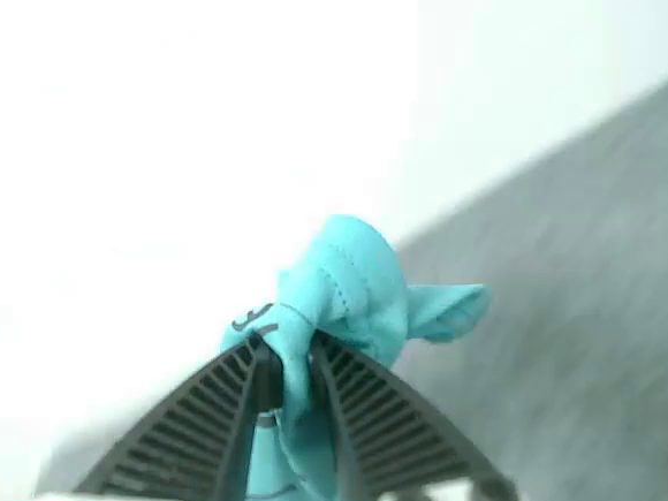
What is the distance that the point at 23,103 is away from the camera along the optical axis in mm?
364

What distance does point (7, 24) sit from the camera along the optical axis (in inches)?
13.09

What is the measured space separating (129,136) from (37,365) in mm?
262

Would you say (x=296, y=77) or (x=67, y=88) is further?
(x=296, y=77)

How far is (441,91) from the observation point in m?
0.454

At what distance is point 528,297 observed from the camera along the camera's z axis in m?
0.425

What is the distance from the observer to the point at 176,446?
0.291 ft

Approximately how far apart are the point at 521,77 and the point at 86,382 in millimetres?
517

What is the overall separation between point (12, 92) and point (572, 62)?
1.472 feet

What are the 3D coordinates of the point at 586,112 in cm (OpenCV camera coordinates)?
(23.6, -12.9, 49.3)

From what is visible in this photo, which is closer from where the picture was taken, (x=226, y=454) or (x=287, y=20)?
(x=226, y=454)

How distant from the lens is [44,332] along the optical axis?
0.484 m

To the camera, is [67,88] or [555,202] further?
[555,202]

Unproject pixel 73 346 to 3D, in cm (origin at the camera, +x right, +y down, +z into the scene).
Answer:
(-25.5, 9.3, 50.5)

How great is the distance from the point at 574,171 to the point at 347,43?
0.239 metres

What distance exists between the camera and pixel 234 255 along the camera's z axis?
496 mm

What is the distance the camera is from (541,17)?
432 millimetres

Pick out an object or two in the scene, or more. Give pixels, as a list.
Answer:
- teal shirt (349,287)
